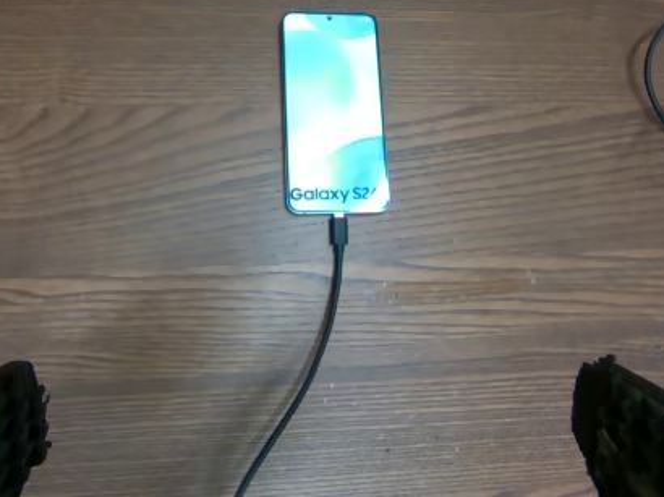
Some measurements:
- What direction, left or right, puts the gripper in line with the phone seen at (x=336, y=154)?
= right
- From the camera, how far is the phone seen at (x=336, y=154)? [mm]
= 388
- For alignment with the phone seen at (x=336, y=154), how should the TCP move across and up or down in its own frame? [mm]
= 27 to the right, 64 down
